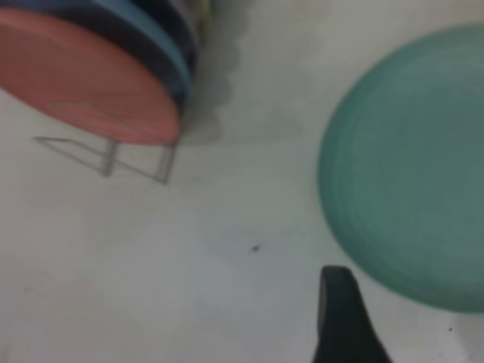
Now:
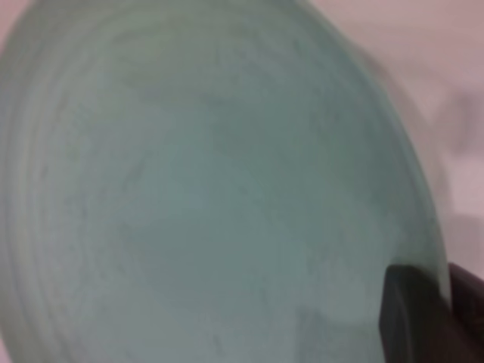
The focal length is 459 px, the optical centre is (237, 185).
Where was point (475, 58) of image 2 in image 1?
out of view
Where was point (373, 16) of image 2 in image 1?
out of view
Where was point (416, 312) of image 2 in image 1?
on the gripper
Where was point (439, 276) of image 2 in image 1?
on the gripper
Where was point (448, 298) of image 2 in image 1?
on the gripper
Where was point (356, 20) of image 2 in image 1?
out of view
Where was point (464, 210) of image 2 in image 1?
out of view
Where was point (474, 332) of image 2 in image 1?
on the gripper
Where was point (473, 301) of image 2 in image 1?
on the gripper
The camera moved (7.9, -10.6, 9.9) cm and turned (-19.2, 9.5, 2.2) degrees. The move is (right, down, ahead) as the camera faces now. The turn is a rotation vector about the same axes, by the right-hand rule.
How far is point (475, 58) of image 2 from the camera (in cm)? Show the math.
In image 1: out of view, so can't triangulate
Depth: about 17.7 cm
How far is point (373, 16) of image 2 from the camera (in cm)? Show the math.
In image 1: out of view, so can't triangulate
Depth: about 18.9 cm
